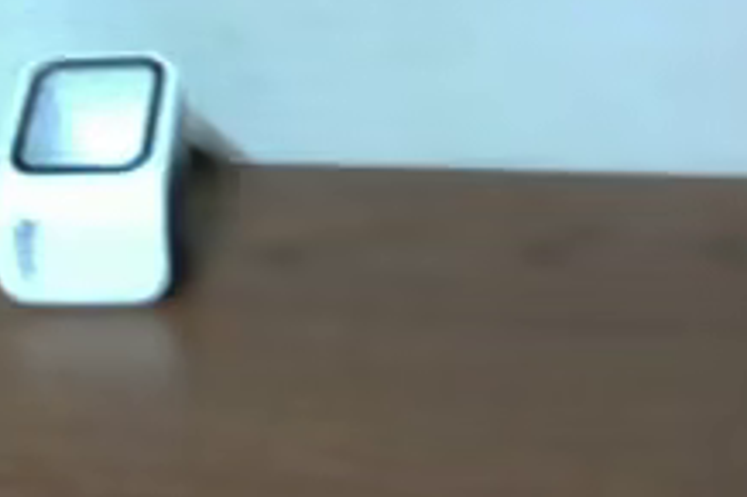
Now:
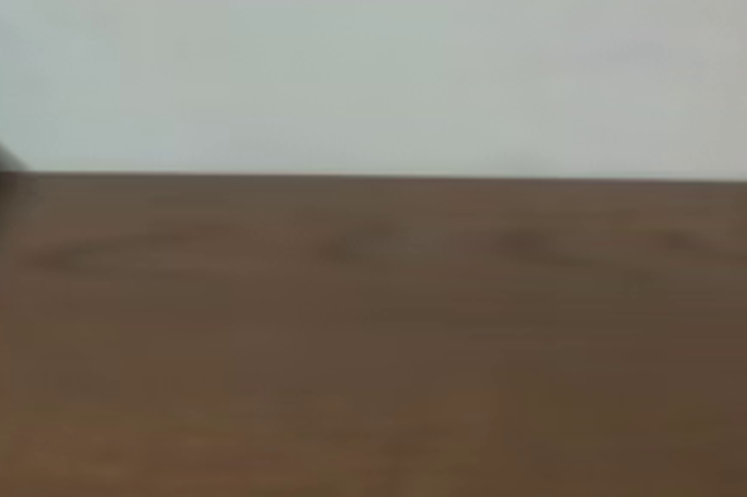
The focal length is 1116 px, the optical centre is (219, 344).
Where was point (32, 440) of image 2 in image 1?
[264, 434]
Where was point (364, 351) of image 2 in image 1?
[571, 358]
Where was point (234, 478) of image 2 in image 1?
[447, 480]
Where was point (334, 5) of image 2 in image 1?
[552, 9]
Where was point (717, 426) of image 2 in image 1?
out of view
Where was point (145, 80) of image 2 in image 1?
[364, 79]
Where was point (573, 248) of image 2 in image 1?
out of view
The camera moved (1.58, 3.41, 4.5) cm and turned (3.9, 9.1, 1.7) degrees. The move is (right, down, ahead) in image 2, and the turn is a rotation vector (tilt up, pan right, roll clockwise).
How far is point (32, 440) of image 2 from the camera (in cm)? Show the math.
Same point in image 1: (264, 434)
Lens distortion: small
Corrected for the turn = (264, 434) rotated by (-3.9, -9.1, -1.7) degrees = (90, 513)
Shift in y = 513 - 440 = 73 px
Pixels from centre = 513 - 344 = 169 px
Depth = (focal length × move down - pixels from centre × move ahead) / shift = (1116 × 3.41 - 169 × 4.5) / 73 = (3805.56 - 760.5) / 73 = 3045.06 / 73 = 41.7 cm
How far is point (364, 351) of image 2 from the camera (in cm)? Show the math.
Same point in image 1: (571, 358)
Lens distortion: small
Corrected for the turn = (571, 358) rotated by (-3.9, -9.1, -1.7) degrees = (386, 425)
Shift in y = 425 - 351 = 74 px
Pixels from centre = 425 - 344 = 81 px
Depth = (focal length × move down - pixels from centre × move ahead) / shift = (1116 × 3.41 - 81 × 4.5) / 74 = (3805.56 - 364.5) / 74 = 3441.06 / 74 = 46.5 cm
